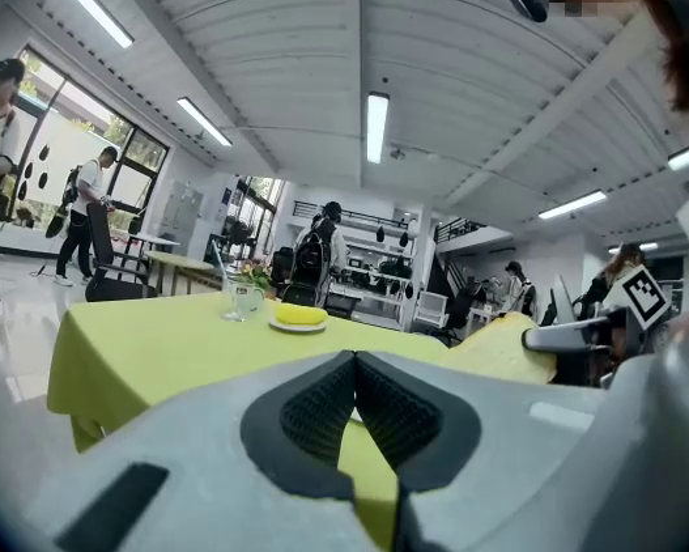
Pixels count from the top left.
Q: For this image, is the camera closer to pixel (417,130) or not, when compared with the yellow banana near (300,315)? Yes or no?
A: no
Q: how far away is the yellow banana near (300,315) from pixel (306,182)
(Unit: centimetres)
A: Roughly 409.8 cm.
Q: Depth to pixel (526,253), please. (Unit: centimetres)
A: I'd estimate 399.0 cm.
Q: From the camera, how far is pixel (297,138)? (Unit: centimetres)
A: Pixel (297,138) sits about 275.2 cm away.
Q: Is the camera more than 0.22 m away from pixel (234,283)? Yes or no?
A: yes
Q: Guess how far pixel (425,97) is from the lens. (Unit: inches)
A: About 58.6 in from the camera.
